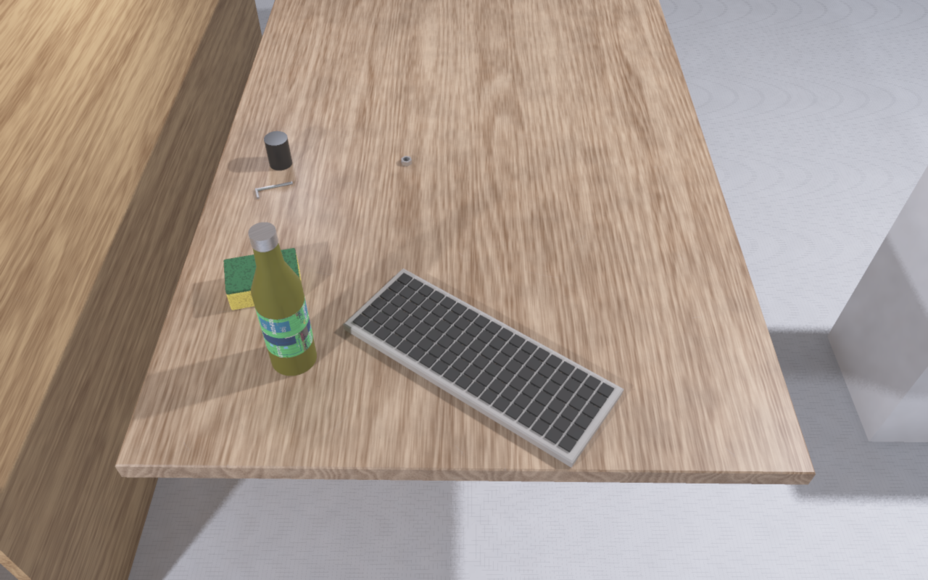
More than 42 centimeters between the camera and the keyboard at (x=487, y=365)? Write 1 for yes and 0 for no.
1
What's the 3D distance the bottle at (x=280, y=305) to the keyboard at (x=487, y=365)? Tell me briefly.
I'd say 27.5 centimeters.
Estimate depth: the bottle at (x=280, y=305). Tell me briefly.
89.4 centimeters, roughly.
camera distance: the hex key at (x=270, y=187) less than the spot at pixel (x=387, y=320)? Write 1 for yes and 0 for no.
0
